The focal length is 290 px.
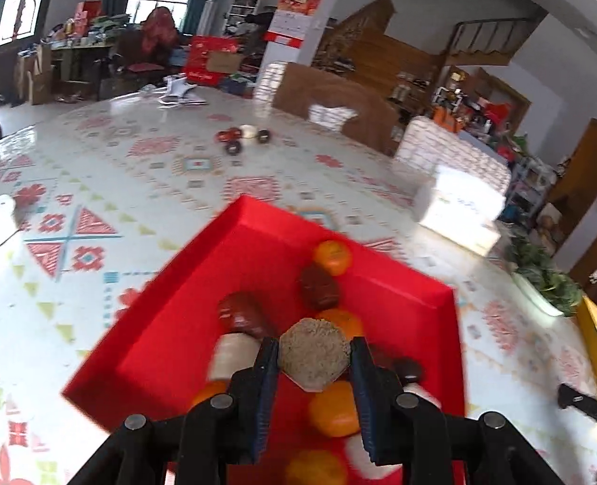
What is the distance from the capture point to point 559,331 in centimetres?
33.8

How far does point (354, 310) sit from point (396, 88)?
139.77 inches

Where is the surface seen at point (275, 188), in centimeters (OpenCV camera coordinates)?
(-3.1, -7.0, 37.4)

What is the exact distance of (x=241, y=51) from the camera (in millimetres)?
2315

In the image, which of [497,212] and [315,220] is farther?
[497,212]

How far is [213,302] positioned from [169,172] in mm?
210

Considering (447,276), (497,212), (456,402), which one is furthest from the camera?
(497,212)

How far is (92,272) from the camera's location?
194 mm

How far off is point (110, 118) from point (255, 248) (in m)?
0.442

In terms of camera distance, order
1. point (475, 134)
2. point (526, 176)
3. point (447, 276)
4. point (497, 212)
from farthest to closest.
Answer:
point (526, 176), point (475, 134), point (497, 212), point (447, 276)

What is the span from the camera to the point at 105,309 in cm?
17.6

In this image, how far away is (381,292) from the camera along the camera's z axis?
0.888 ft

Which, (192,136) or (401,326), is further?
(192,136)

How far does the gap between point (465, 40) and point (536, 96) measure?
1.430 m

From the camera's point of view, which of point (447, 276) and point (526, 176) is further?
point (526, 176)

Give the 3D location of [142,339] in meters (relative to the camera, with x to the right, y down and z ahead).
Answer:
(-0.106, 0.062, 0.166)

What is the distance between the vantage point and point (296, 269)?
26.3 centimetres

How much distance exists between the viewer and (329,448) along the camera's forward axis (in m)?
0.145

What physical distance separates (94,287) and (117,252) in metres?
0.042

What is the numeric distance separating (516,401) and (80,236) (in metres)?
0.465

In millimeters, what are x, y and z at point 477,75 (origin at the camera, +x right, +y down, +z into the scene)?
(2627, -2625, 3270)

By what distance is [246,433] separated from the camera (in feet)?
0.220

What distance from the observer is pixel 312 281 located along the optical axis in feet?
0.760
